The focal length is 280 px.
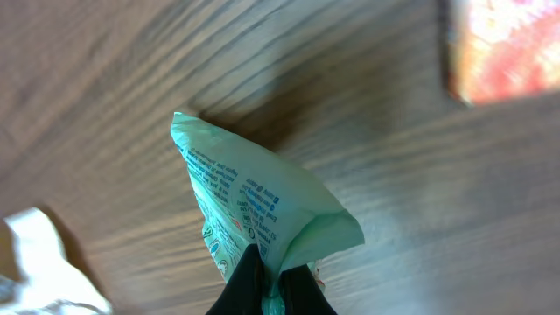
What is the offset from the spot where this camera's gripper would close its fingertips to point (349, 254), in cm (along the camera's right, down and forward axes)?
(5.0, 3.3, 10.1)

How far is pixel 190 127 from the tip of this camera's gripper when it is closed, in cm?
9.3

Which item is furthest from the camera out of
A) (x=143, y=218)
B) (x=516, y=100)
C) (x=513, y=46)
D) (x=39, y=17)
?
(x=143, y=218)

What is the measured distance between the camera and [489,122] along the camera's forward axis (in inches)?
5.83

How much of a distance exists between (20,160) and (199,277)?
0.16 m

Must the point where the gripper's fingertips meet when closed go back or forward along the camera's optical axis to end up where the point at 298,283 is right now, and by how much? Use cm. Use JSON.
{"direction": "back", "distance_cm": 2.8}

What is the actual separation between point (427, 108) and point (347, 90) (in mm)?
43

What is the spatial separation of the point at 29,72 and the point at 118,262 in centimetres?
15.5

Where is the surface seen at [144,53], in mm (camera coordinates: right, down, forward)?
(-77, -59, 163)

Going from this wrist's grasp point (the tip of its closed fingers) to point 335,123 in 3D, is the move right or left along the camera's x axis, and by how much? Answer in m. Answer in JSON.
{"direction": "right", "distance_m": 0.033}

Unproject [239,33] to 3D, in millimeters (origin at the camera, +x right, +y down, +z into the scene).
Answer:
(-20, -65, 151)

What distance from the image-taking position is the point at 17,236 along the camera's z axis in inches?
9.29

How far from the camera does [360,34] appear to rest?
142mm

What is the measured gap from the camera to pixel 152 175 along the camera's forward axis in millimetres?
196

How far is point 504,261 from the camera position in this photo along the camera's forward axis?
180 millimetres

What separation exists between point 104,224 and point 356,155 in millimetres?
199

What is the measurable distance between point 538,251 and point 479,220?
0.04 meters

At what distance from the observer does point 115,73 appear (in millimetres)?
171

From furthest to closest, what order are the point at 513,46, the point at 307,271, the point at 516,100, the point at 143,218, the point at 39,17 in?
1. the point at 143,218
2. the point at 39,17
3. the point at 516,100
4. the point at 513,46
5. the point at 307,271

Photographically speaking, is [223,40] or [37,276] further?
[37,276]

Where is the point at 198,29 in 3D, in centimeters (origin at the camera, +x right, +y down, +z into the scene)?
(-4.3, -6.9, 15.3)

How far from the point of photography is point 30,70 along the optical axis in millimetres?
179

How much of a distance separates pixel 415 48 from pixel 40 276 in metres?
0.32

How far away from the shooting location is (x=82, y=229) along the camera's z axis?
0.749ft

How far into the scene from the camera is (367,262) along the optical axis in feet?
0.64

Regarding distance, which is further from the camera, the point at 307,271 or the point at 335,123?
the point at 335,123

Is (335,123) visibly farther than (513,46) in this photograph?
Yes
